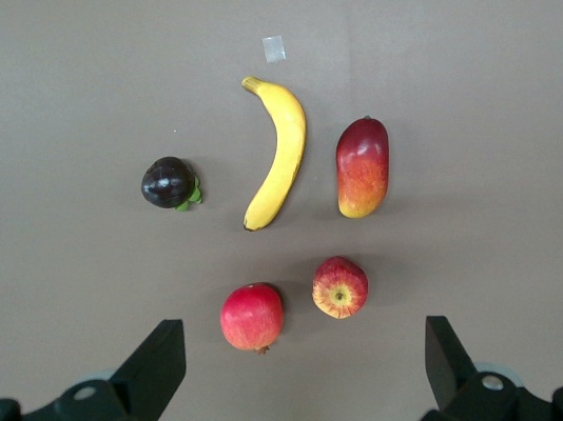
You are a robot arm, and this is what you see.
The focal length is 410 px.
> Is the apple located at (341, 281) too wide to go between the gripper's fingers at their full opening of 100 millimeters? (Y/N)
N.
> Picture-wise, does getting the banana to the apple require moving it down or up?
down
